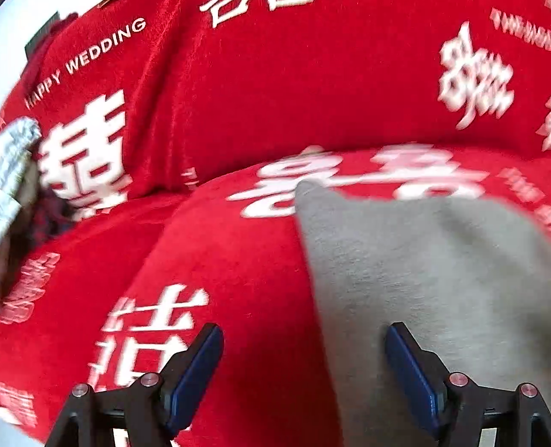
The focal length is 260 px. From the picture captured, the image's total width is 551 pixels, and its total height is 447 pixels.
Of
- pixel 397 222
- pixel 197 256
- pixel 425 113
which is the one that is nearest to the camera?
pixel 397 222

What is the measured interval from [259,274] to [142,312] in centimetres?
13.8

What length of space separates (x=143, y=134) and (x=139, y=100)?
0.072m

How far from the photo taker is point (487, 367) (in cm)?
8.8

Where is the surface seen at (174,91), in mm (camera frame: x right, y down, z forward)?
(-203, -265, 449)

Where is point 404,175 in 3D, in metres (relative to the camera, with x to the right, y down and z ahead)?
(0.187, -0.076, 0.352)

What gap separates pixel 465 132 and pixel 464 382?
513mm

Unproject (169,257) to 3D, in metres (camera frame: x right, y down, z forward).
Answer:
(-0.137, 0.041, 0.319)

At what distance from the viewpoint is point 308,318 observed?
195mm

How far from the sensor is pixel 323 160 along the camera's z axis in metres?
0.448

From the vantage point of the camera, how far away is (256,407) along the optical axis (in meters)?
0.151

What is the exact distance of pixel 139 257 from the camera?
38.3 cm

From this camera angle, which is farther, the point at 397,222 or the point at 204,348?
the point at 397,222

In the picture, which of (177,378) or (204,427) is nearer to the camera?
(177,378)

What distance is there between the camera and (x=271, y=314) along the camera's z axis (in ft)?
0.678

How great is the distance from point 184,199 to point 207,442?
0.469m

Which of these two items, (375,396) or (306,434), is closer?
(375,396)

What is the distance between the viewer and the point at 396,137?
431 millimetres

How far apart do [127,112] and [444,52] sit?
2.027ft

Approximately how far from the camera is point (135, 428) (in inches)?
1.91

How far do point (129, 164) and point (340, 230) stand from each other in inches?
19.35

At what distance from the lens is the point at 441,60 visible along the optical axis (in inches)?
13.18

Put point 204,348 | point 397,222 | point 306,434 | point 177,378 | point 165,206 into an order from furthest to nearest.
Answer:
point 165,206 > point 397,222 > point 306,434 > point 204,348 > point 177,378
